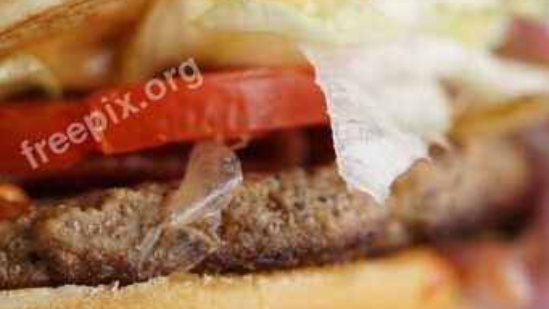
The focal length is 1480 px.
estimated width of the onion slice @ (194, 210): 0.7cm
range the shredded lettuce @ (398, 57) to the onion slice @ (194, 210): 4.4cm
